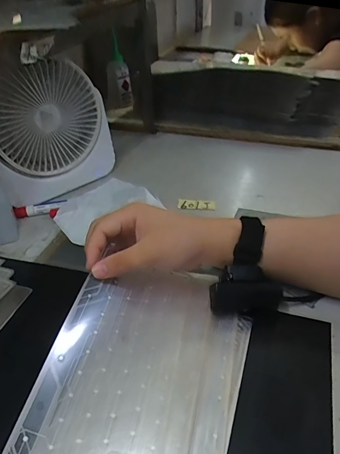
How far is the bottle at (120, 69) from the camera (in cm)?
83.7
